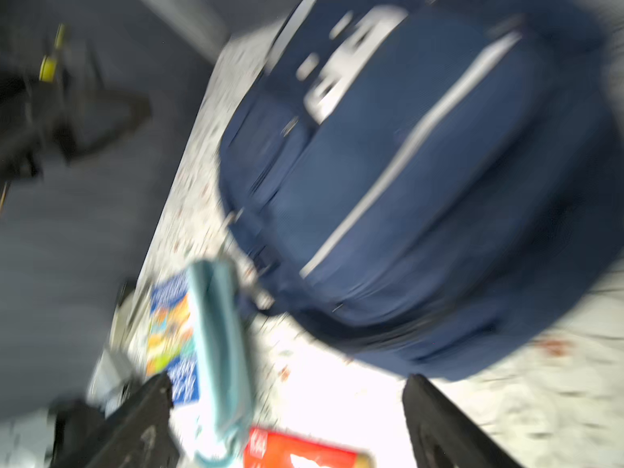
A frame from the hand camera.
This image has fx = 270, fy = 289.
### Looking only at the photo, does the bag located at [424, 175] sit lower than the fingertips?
no

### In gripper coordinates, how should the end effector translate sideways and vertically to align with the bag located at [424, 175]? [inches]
right by 4.4 in / up by 1.2 in

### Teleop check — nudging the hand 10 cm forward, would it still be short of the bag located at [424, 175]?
yes

